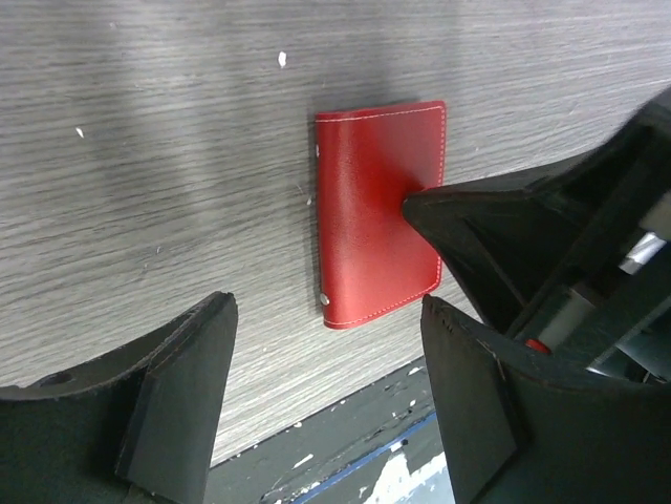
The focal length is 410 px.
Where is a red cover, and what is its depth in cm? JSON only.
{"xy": [381, 154], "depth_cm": 18.8}
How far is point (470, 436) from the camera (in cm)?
10.1
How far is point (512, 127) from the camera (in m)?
0.257
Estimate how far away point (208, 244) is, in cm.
17.4
